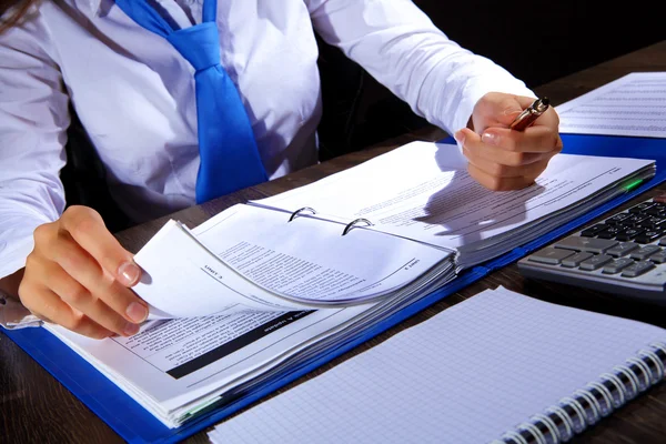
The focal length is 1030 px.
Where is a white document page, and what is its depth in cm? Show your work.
Pixel: (447, 192)
Edge pixels: (254, 202), (651, 162)
Apparent size = sqrt((651 - 254)**2 + (202 - 162)**2) = 399 px
Physical size ~ 34.0 cm
Depth = focal length * physical size / apparent size = 1030 * 34.0 / 399 = 87.8 cm
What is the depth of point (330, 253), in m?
0.801
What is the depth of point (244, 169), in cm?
113.9
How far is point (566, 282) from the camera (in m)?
0.711
